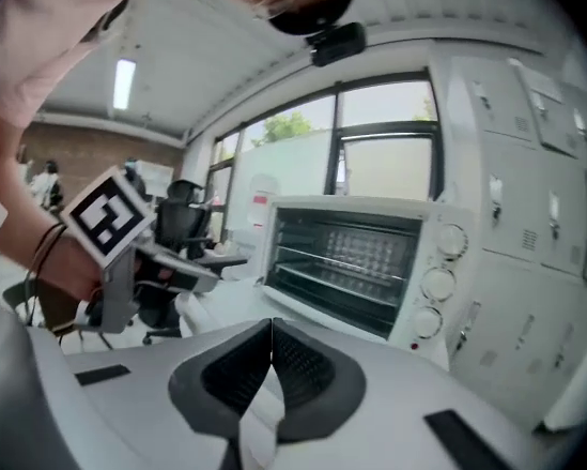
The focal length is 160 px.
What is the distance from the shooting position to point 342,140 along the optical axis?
141.4 centimetres

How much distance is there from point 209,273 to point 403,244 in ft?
1.593

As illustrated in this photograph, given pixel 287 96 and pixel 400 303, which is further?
pixel 287 96

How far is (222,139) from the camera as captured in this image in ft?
8.801

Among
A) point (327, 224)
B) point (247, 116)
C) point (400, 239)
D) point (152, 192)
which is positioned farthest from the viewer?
point (152, 192)

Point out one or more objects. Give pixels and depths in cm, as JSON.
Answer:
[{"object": "oven", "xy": [360, 258], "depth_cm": 49.5}]

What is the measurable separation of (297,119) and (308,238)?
187.8 centimetres

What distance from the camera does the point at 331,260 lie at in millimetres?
555

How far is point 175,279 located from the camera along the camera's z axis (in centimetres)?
14.6

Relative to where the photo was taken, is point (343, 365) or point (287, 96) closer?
point (343, 365)

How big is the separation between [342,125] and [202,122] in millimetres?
2674

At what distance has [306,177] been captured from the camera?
1653mm

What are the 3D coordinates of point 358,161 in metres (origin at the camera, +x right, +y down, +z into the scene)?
(0.619, -0.686, 1.407)

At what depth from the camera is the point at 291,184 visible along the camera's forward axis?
69.24 inches

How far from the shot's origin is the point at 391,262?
43.9 cm

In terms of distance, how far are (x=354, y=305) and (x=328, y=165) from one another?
1355 millimetres

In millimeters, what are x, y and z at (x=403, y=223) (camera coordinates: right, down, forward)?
(190, -21, 254)

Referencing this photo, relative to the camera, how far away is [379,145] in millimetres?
1278
